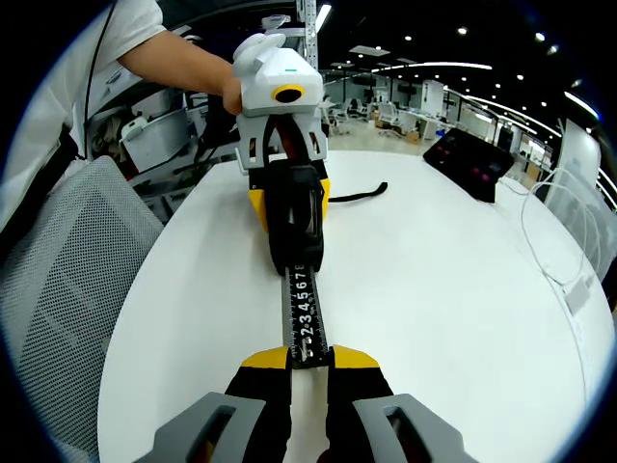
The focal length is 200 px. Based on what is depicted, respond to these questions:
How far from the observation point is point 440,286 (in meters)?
0.164

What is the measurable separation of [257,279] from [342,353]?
11.0 cm

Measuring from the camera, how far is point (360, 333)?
138mm

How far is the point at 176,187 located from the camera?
3.943 ft

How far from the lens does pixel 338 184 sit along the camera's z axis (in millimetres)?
322

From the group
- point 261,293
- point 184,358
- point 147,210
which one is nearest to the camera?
point 184,358

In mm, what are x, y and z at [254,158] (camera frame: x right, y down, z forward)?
(-59, -90, 192)

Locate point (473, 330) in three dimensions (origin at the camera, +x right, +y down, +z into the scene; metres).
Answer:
(0.143, 0.074, 0.125)

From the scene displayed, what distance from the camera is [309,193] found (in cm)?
14.4

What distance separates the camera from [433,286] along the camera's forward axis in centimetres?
16.5

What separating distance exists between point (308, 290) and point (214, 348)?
8.5cm

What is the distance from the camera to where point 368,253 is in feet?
0.660

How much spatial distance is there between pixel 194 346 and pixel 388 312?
0.158 metres

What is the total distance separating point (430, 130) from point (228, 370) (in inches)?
197.72

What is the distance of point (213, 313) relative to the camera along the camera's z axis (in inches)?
5.90

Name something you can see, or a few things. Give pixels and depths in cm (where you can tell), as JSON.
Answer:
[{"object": "black strap", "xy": [362, 195], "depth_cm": 26.9}, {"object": "white cable", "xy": [563, 255]}, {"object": "case", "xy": [295, 227], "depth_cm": 15.1}, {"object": "blade", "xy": [303, 313], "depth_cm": 13.1}]

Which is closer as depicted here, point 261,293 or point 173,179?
point 261,293

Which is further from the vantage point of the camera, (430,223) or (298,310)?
(430,223)
